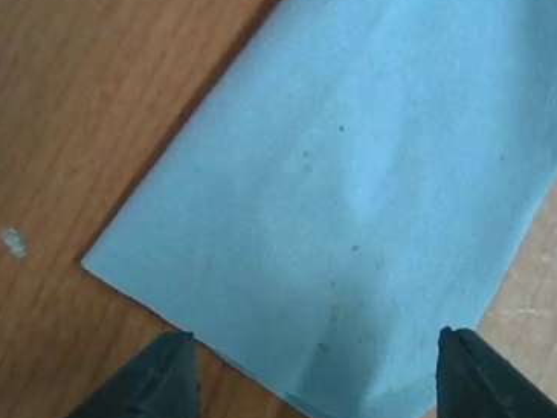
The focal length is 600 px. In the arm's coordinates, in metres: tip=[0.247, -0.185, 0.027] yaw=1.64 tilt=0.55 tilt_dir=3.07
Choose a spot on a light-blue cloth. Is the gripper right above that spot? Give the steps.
Light-blue cloth: pixel (345, 200)
Spot straight below the gripper: (307, 342)
Gap right in the picture ≈ 0.008 m
Gap up in the picture ≈ 0.028 m
Picture right, in the arm's axes = (cos(yaw), sin(yaw)) = (cos(1.64), sin(1.64)) = (-0.069, 0.998)
Picture up, in the arm's axes = (-sin(yaw), cos(yaw)) = (-0.998, -0.069)
Move = gap right × picture right + gap up × picture up = 0.008 × (-0.069, 0.998) + 0.028 × (-0.998, -0.069) = (-0.028, 0.006) m
New position = tip + move = (0.247, -0.185) + (-0.028, 0.006) = (0.219, -0.179) m
Distance to move = √((-0.028)² + 0.006²) = 0.029 m
Lined up (within 0.02 m)? 0.029 ≥ 0.02, so no
